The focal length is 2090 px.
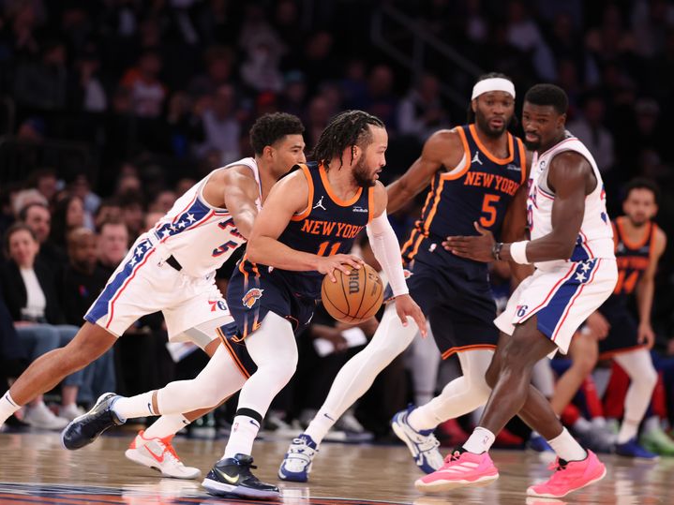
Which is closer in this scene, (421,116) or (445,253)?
(445,253)

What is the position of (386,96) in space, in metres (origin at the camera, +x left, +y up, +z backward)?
(-0.61, 1.92, -25.65)

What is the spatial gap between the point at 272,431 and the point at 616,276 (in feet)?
23.1

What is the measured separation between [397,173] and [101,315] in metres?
13.2

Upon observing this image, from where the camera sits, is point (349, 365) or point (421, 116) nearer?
point (349, 365)

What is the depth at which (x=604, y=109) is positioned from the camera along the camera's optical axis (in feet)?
88.0

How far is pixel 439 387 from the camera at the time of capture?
18723 millimetres

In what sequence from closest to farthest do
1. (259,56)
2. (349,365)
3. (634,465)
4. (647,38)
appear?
(349,365)
(634,465)
(259,56)
(647,38)

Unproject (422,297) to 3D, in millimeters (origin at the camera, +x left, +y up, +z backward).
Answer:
(-468, -247, -11464)

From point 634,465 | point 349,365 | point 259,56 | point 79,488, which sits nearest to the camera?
point 79,488

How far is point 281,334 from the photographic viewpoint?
941cm

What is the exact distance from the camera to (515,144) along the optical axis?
11752mm

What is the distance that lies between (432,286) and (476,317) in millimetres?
302

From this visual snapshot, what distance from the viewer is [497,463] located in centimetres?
1445

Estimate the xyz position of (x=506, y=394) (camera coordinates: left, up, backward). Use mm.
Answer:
(-824, -692, -10141)

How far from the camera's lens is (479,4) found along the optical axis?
95.7ft

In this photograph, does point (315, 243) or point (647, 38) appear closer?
point (315, 243)

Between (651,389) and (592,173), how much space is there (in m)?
6.54

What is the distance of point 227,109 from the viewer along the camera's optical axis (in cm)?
2333

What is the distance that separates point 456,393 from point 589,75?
57.2 feet

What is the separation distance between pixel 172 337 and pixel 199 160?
38.3 ft

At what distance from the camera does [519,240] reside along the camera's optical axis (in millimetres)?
11792

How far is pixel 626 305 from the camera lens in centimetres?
1888
